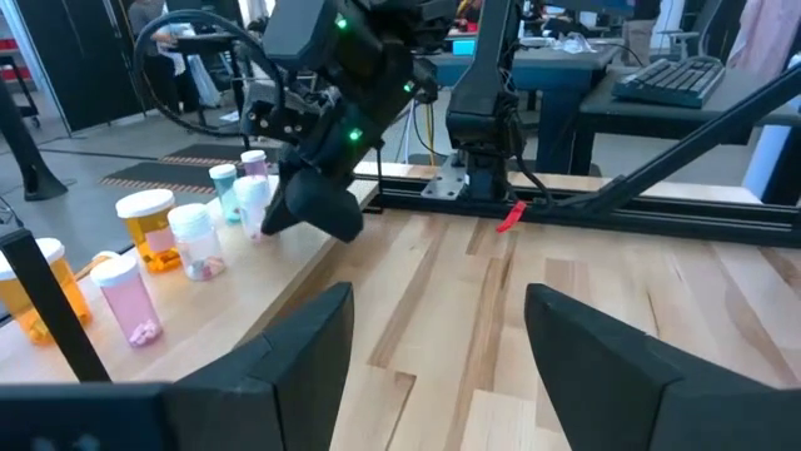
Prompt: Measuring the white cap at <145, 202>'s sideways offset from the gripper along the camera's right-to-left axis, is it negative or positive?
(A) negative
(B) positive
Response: (B) positive

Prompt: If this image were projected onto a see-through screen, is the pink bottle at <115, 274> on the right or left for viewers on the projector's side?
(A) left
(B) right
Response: (A) left

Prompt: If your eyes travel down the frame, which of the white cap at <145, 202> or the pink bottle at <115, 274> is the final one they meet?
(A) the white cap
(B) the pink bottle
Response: (B) the pink bottle

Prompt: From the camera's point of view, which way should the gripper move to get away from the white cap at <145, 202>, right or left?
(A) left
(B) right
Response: (B) right

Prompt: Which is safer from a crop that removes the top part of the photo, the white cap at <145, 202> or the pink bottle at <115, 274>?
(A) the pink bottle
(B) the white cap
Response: (A) the pink bottle

